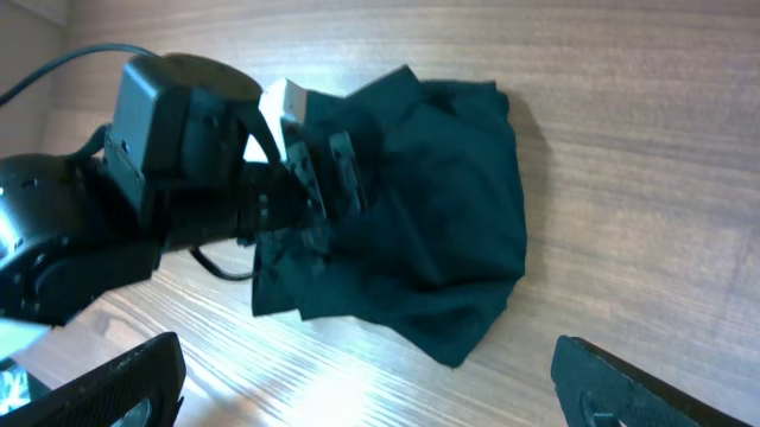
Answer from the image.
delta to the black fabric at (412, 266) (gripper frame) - 3 centimetres right; 14 centimetres down; 26 centimetres forward
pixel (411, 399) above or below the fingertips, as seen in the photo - below
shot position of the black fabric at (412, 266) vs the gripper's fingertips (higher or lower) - higher
